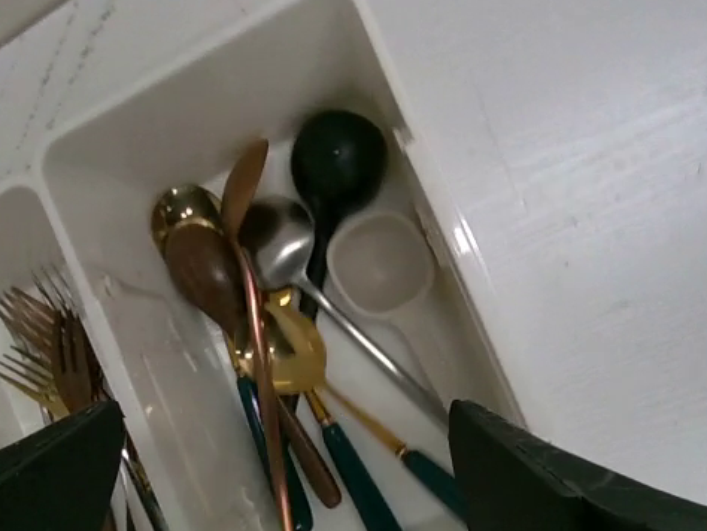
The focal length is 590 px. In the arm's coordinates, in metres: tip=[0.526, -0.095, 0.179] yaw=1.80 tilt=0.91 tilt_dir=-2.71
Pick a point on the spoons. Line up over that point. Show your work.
Spoons: pixel (275, 342)
Spot straight below the gripper: (368, 379)
Offset right in the picture: about -0.042 m
Offset up in the picture: about 0.019 m
Picture right, in the arm's axes = (cos(yaw), sin(yaw)) = (cos(1.80), sin(1.80)) = (-0.227, 0.974)
Picture up, in the arm's axes = (-sin(yaw), cos(yaw)) = (-0.974, -0.227)
Move = offset right * picture right + offset up * picture up = -0.042 * (-0.227, 0.974) + 0.019 * (-0.974, -0.227) = (-0.009, -0.045) m
Goal = tip + move = (0.526, -0.095) + (-0.009, -0.045) = (0.517, -0.140) m
Distance to move = sqrt((-0.009)^2 + (-0.045)^2) = 0.046 m
Lined up to begin with (within 0.02 m)? 0.046 >= 0.02, so no
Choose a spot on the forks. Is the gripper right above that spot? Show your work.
Forks: pixel (69, 358)
Spot straight below the gripper: (368, 379)
Offset right in the picture: about -0.160 m
Offset up in the picture: about 0.012 m
Picture right, in the arm's axes = (cos(yaw), sin(yaw)) = (cos(1.80), sin(1.80)) = (-0.227, 0.974)
Picture up, in the arm's axes = (-sin(yaw), cos(yaw)) = (-0.974, -0.227)
Move = offset right * picture right + offset up * picture up = -0.160 * (-0.227, 0.974) + 0.012 * (-0.974, -0.227) = (0.025, -0.159) m
Goal = tip + move = (0.526, -0.095) + (0.025, -0.159) = (0.551, -0.254) m
Distance to move = sqrt(0.025^2 + (-0.159)^2) = 0.161 m
Lined up (within 0.02 m)? 0.161 >= 0.02, so no
